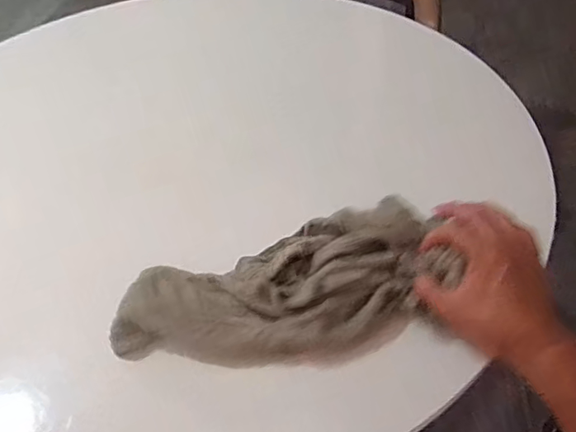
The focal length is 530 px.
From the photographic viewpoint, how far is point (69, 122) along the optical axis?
78.9cm

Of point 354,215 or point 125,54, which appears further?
point 125,54

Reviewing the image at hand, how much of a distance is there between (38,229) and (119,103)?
20.8 cm

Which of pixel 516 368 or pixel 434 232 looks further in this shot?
pixel 434 232

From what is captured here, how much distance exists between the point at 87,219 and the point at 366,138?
41.5 cm

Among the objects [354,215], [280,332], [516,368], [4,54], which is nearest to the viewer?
[516,368]

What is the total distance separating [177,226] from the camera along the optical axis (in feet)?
2.674

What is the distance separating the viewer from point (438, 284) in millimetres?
427

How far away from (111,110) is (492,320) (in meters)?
0.624

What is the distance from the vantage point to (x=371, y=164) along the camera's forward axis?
80.5 centimetres

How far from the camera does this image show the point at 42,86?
0.793 meters

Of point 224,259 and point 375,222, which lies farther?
point 224,259

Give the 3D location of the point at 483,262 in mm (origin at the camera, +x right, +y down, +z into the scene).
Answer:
(154, 37, 408)

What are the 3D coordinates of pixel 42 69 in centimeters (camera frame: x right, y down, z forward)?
(-34.1, -20.5, 79.4)

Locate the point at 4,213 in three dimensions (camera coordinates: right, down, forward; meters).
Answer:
(-0.359, -0.002, 0.727)

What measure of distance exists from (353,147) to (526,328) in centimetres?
47.9

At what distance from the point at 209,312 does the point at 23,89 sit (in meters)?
0.519

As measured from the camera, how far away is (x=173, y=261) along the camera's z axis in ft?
2.672

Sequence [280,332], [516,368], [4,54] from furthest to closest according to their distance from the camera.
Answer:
1. [4,54]
2. [280,332]
3. [516,368]

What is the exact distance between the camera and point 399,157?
2.604 ft

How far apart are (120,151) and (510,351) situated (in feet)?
1.997

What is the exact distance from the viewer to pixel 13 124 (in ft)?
2.514

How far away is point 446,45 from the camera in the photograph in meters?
0.741
